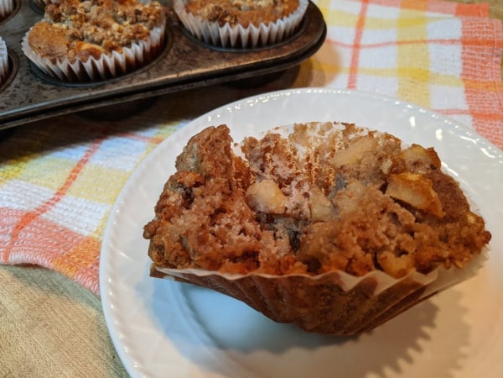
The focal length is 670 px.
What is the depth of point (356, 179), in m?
0.175
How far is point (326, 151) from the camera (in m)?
0.191
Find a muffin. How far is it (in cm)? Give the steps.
Location: (314, 223)
Edges: (156, 211), (490, 236)
Apparent span = sqrt((490 - 156)^2 + (236 - 211)^2) = 335 px
True span: about 8.2 cm
Depth = focal length * true span / apparent span = 670 * 8.2 / 335 = 16.4 cm
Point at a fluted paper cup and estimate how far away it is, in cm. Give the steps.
Location: (329, 293)
Edges: (151, 273), (475, 273)
Apparent span = 475 - 151 = 324 px
True span: about 7.9 cm
Depth = focal length * true span / apparent span = 670 * 7.9 / 324 = 16.3 cm
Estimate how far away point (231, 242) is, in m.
0.160
